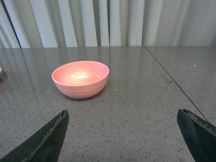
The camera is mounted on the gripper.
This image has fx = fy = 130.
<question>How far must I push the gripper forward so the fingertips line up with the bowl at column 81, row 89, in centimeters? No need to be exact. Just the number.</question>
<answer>16</answer>
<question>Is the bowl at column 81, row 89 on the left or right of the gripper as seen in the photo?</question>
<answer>left</answer>
